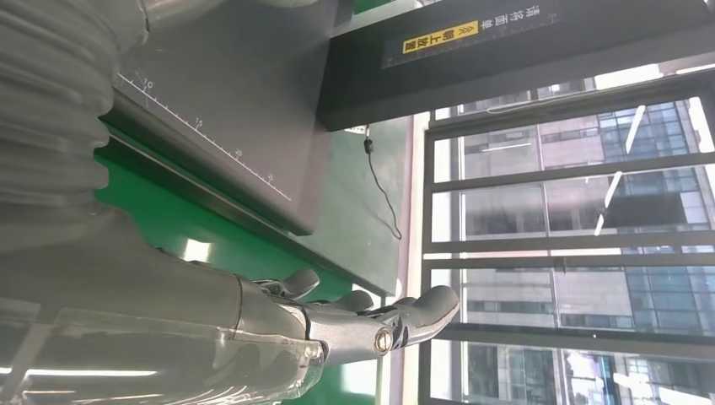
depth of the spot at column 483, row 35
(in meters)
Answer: 0.410m
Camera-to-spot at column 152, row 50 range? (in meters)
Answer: 0.282m
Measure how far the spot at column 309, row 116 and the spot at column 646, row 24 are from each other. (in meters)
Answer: 0.360m
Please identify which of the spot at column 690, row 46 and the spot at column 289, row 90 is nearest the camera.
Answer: The spot at column 690, row 46
